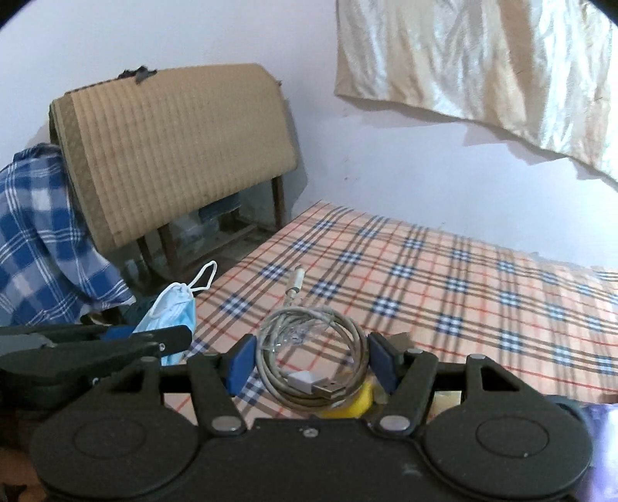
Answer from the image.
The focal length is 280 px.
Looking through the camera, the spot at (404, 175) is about 0.983 meters away.
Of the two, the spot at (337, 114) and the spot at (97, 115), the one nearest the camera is the spot at (97, 115).
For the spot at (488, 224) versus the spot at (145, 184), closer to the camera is the spot at (145, 184).
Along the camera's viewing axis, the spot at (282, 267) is 0.496 meters out.
